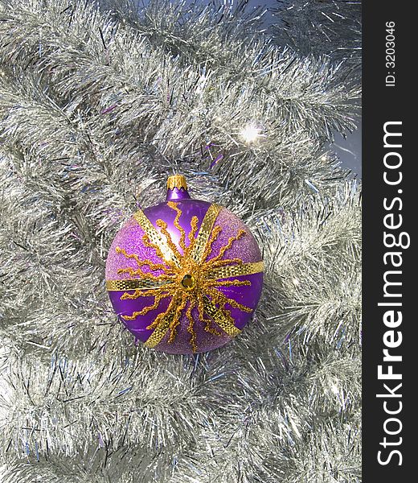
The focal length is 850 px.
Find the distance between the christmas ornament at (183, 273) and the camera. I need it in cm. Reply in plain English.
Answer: The depth of the christmas ornament at (183, 273) is 42.4 centimetres.
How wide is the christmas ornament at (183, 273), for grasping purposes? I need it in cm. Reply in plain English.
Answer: To grasp the christmas ornament at (183, 273), the gripper must open about 8.0 centimetres.
